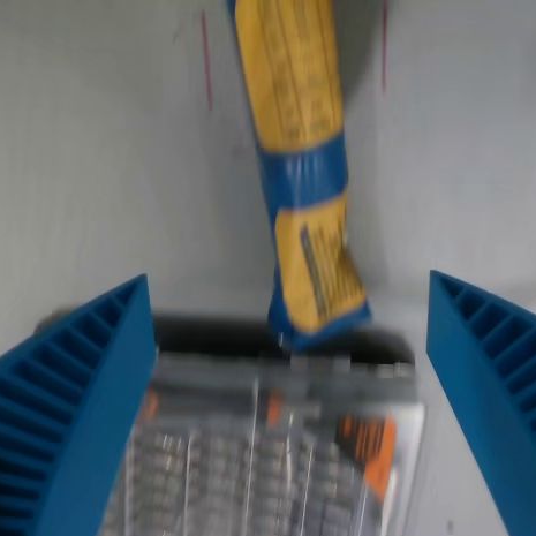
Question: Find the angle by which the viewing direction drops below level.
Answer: 68 deg

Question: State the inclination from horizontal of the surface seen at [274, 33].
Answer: 15 deg

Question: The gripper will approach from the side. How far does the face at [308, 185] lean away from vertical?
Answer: 85 deg

